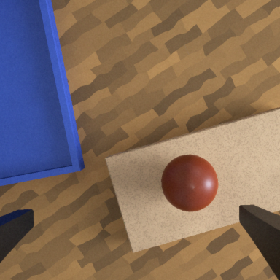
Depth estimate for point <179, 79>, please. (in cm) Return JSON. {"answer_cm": 19.8}
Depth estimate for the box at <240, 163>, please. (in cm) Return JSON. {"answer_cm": 17.8}
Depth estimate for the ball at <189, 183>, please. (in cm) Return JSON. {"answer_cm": 14.1}
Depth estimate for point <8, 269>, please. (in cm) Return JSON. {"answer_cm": 21.1}
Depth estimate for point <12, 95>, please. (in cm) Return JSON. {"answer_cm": 20.2}
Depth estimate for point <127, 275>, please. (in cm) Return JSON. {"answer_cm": 20.7}
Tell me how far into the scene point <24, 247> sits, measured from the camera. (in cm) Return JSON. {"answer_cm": 21.0}
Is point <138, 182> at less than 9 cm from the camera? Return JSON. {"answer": false}
